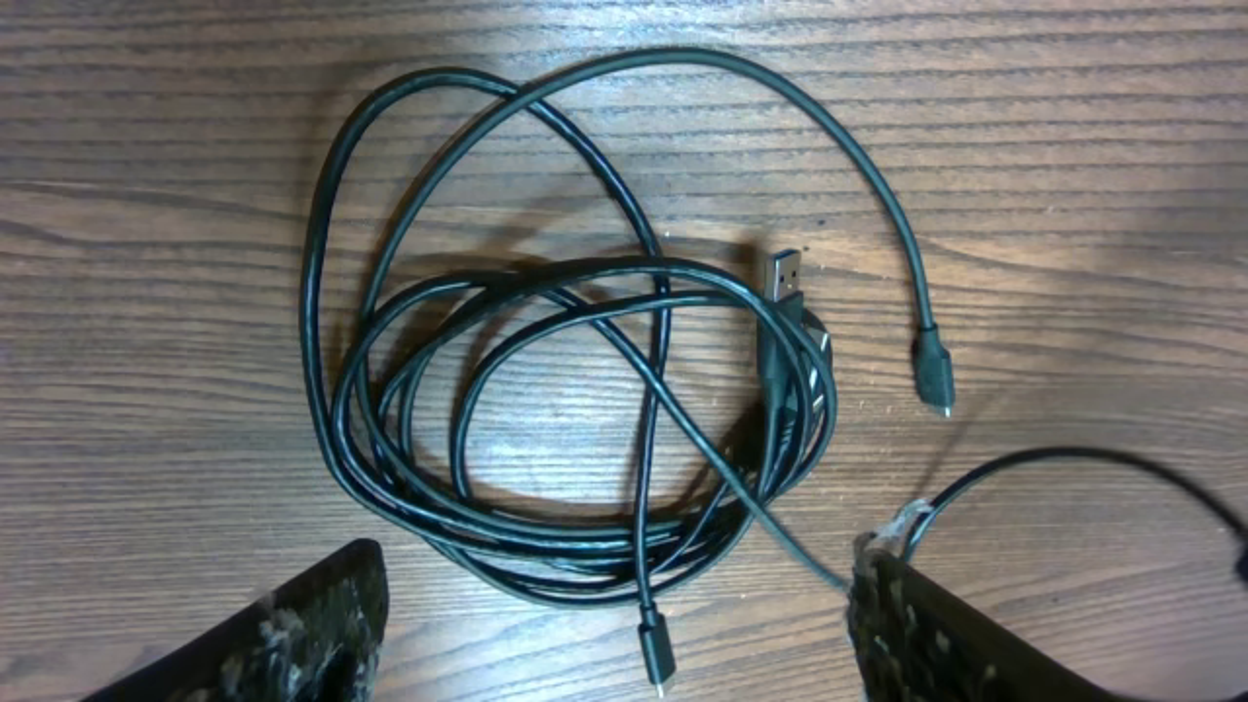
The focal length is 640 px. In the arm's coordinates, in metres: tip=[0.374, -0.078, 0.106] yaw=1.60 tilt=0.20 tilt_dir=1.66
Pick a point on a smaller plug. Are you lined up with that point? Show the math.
Smaller plug: at (933, 363)
Going straight down, the gripper lands at: (554, 318)
Error right in the image ≈ 0.134 m
Error up in the image ≈ -0.028 m
Image right, in the arm's axes = (cos(yaw), sin(yaw)) = (cos(1.60), sin(1.60)) = (-0.029, 1.000)
Image up, in the arm's axes = (-sin(yaw), cos(yaw)) = (-1.000, -0.029)
Move = error right * image right + error up * image up = 0.134 * (-0.029, 1.000) + (-0.028) * (-1.000, -0.029) = (0.024, 0.135) m
New position = tip + move = (0.374, -0.078) + (0.024, 0.135) = (0.398, 0.057) m
Distance to move = sqrt(0.024^2 + 0.135^2) = 0.137 m
Lined up (within 0.02 m)? 0.137 >= 0.02, so no
